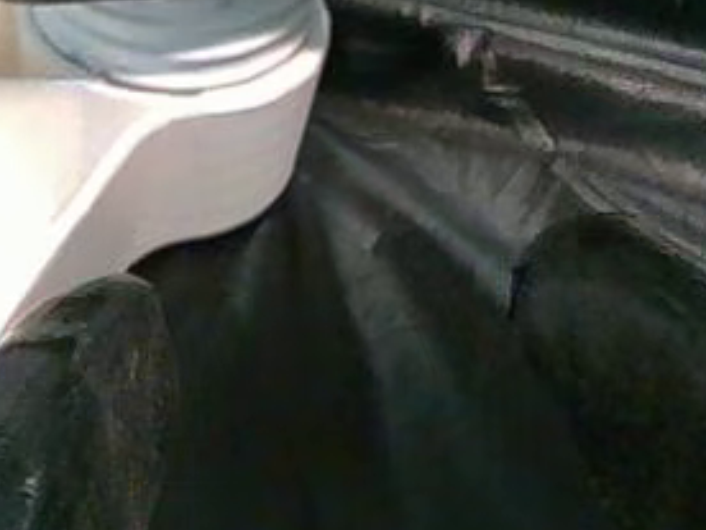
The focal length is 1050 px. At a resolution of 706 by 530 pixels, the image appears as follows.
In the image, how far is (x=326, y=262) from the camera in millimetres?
198

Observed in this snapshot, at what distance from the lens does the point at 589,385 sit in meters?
0.095

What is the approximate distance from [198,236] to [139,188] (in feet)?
0.102

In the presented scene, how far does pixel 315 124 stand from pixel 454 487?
3.40 inches

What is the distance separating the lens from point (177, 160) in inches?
6.71

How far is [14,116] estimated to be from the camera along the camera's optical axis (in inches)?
6.38

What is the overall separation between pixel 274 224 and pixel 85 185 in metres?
0.056

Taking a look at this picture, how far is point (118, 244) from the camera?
0.549ft

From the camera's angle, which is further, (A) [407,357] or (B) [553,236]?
(A) [407,357]

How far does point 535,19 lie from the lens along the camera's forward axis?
0.818 feet

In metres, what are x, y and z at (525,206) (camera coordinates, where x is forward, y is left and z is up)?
(0.215, -0.035, 0.012)

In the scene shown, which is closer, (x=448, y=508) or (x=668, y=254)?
(x=668, y=254)

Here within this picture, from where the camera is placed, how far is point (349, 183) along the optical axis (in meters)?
0.212

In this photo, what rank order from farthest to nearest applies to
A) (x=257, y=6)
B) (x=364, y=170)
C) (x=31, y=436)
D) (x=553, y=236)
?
(x=364, y=170)
(x=257, y=6)
(x=553, y=236)
(x=31, y=436)

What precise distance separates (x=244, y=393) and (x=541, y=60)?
11.4 cm

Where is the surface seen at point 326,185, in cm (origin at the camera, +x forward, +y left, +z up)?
(21.1, 0.6, 1.6)

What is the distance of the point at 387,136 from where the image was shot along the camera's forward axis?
0.222 meters

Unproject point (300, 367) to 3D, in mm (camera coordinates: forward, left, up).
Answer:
(181, 9, -17)

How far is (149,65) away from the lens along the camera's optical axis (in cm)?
16.1

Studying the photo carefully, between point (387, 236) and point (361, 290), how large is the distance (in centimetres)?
1.5

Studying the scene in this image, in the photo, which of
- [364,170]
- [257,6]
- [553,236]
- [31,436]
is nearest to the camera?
[31,436]

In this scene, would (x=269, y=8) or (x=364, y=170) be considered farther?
(x=364, y=170)
